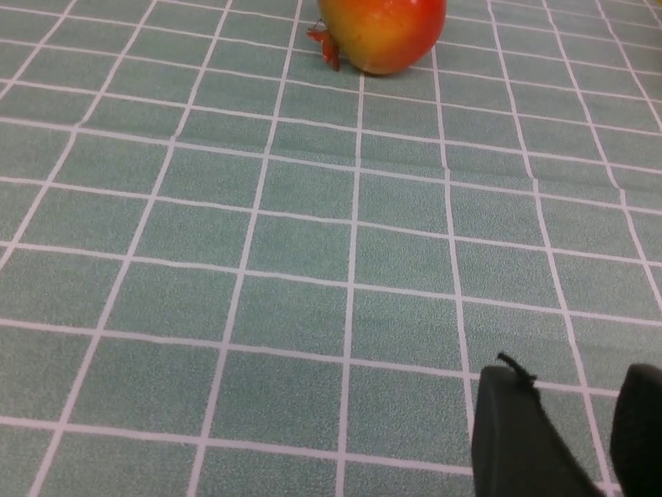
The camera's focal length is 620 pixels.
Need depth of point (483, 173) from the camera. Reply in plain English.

The camera sees point (483, 173) at a depth of 347 mm.

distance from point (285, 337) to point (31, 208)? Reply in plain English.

As the crow flies, point (285, 337) to point (31, 208) is 132 mm.

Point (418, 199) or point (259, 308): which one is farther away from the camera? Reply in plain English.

Of point (418, 199) and point (259, 308), the one with the larger depth is point (418, 199).

